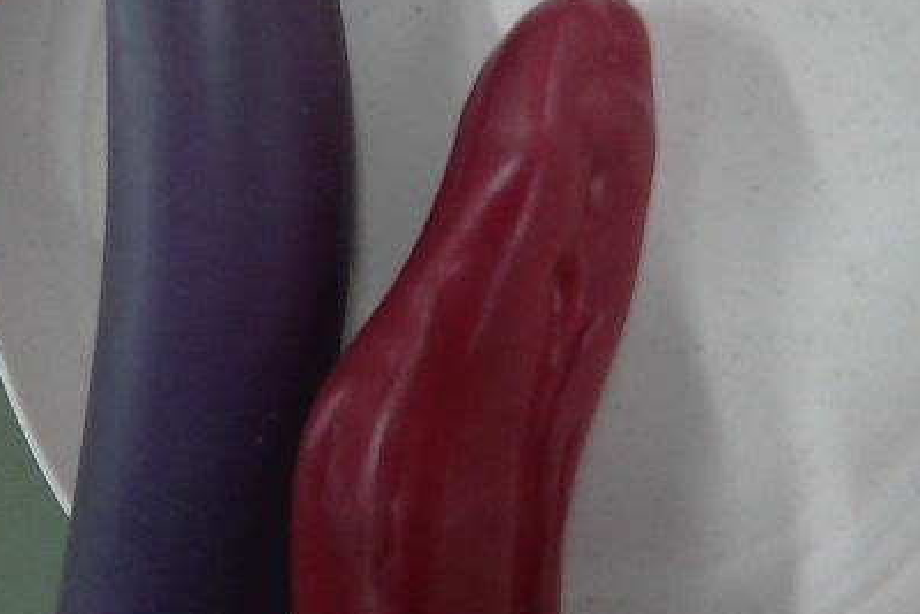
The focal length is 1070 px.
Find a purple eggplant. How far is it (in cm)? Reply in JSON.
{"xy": [226, 251], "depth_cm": 16.2}
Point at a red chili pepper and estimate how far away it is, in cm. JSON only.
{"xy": [442, 444], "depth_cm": 14.1}
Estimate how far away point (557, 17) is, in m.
0.15
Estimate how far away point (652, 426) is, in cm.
17.9
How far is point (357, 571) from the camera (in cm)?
13.9
